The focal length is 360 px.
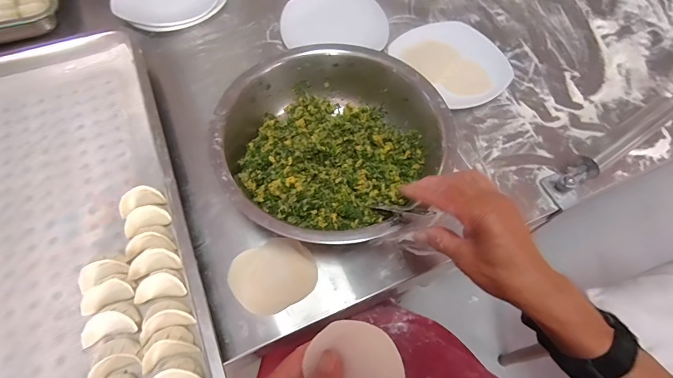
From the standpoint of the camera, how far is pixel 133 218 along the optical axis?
430 millimetres

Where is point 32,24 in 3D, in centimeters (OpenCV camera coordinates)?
(-50.7, -27.5, 60.2)

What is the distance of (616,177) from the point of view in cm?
51.0

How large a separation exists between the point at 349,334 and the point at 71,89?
56.6 centimetres

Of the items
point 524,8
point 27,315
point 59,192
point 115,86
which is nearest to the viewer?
point 27,315

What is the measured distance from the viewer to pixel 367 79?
1.702 feet

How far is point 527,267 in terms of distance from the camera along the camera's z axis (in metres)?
0.287

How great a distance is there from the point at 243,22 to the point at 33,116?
36.2 cm

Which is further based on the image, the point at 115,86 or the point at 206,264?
the point at 115,86

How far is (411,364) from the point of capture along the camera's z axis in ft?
1.413

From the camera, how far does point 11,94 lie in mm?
540

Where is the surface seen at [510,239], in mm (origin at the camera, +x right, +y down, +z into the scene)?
(140, 40, 291)

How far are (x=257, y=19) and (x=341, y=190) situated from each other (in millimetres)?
427

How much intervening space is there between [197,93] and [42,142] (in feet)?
0.733

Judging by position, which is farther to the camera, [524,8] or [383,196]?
[524,8]

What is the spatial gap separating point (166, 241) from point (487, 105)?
499 mm

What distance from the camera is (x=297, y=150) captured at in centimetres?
43.2

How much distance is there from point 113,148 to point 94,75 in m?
0.150

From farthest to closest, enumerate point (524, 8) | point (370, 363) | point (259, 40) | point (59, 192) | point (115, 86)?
point (524, 8), point (259, 40), point (115, 86), point (59, 192), point (370, 363)

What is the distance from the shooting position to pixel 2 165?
48.9 centimetres

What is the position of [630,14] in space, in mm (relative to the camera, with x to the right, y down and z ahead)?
(577, -343, 708)

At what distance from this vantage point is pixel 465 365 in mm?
445

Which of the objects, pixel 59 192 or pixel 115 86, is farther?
pixel 115 86
